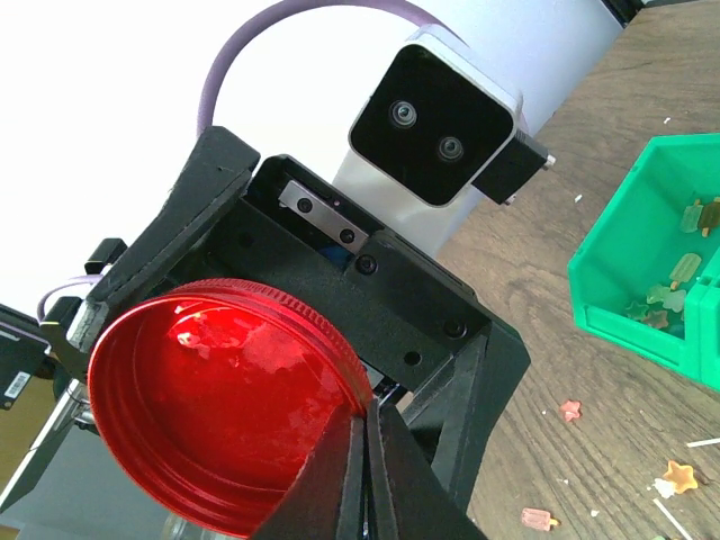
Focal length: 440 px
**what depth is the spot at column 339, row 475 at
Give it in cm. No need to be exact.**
6 cm

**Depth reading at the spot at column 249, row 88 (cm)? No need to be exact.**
67 cm

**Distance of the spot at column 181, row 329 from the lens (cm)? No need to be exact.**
10 cm

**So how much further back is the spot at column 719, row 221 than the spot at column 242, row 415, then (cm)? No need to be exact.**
28 cm

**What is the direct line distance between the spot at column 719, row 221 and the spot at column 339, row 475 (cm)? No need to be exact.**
47 cm

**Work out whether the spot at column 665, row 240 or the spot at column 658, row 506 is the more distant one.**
The spot at column 665, row 240

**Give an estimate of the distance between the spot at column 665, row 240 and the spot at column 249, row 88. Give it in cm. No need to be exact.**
58 cm

